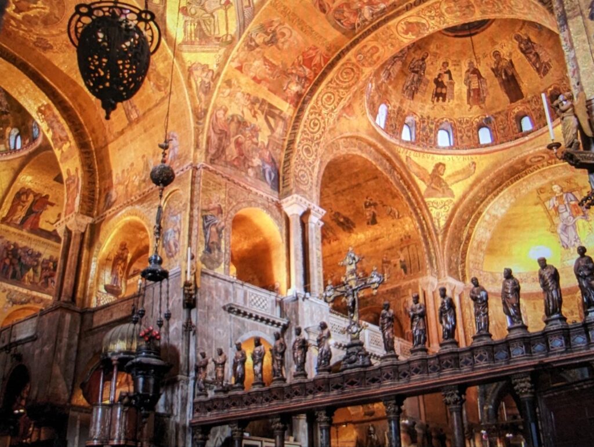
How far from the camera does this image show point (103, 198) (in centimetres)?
1636

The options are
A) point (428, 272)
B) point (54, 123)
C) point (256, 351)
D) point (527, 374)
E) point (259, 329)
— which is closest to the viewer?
point (527, 374)

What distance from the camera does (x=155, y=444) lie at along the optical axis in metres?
10.9

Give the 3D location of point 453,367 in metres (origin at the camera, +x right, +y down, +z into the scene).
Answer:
(2.09, 1.93, 8.23)

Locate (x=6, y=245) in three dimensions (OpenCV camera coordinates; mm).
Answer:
(-9224, 700, 19562)

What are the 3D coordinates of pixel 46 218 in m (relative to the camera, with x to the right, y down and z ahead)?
(-8.45, -0.18, 20.75)

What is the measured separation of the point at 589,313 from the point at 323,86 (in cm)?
990

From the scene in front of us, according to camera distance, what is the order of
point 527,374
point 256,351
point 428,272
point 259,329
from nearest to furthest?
point 527,374
point 256,351
point 259,329
point 428,272

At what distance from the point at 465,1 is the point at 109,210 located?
996 cm

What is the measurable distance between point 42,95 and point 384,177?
32.8 ft

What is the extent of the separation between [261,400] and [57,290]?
24.6 feet

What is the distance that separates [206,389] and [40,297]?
10.5 metres

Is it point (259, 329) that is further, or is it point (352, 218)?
point (352, 218)

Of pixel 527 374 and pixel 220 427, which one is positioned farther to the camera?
pixel 220 427

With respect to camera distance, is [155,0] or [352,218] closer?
[155,0]

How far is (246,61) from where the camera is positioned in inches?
579

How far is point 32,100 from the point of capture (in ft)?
52.1

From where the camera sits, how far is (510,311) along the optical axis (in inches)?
319

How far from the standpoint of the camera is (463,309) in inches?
755

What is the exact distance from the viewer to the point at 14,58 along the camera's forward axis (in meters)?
15.1

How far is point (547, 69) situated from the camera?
1827 centimetres

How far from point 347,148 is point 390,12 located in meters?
4.45

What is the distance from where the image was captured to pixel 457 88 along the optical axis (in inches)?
778
